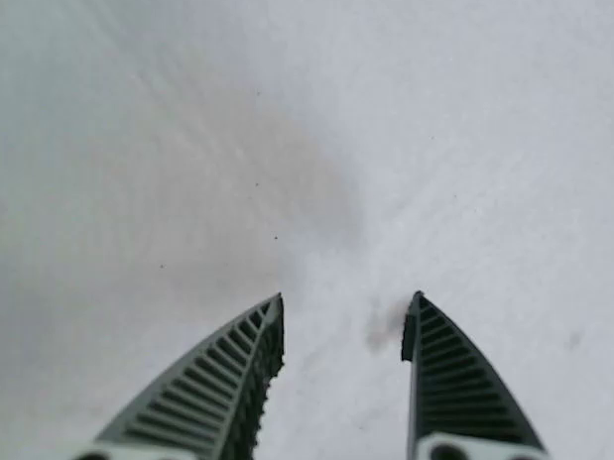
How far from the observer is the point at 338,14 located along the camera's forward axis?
6.25 inches

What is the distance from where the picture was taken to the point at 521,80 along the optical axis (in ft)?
0.562

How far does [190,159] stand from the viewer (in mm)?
147

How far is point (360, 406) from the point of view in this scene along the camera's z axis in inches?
6.07

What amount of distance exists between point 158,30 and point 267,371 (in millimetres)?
113

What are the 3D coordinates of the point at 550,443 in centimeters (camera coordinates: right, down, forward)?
(9.1, 8.0, 16.7)

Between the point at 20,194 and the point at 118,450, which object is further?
the point at 20,194

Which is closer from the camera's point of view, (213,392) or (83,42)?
(213,392)

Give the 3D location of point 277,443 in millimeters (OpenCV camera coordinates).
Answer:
(-10, 71, 148)

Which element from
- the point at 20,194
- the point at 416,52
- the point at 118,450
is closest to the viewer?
the point at 118,450

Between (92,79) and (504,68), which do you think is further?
(504,68)

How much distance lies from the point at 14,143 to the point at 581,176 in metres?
0.200

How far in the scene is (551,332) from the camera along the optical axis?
16.9 centimetres

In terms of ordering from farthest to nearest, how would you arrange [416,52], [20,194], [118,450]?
[416,52], [20,194], [118,450]

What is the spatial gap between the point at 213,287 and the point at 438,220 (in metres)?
0.083

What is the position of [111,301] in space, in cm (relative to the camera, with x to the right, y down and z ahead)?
(-6.1, 2.3, 14.1)

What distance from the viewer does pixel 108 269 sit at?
5.56 inches

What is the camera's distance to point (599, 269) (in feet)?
0.573

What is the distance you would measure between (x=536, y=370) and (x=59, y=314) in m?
0.166

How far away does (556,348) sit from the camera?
17.0cm

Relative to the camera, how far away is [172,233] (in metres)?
0.145

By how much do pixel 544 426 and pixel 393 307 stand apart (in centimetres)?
7.5
